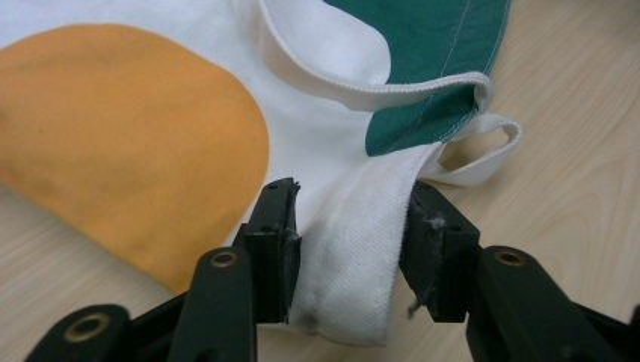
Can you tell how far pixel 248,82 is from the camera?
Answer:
17.8 cm
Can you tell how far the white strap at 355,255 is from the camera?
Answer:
8.3 cm
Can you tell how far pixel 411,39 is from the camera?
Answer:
20.2 cm
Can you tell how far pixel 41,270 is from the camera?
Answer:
13.1 cm
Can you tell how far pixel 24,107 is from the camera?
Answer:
15.0 cm
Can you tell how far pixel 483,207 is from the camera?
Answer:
15.6 cm
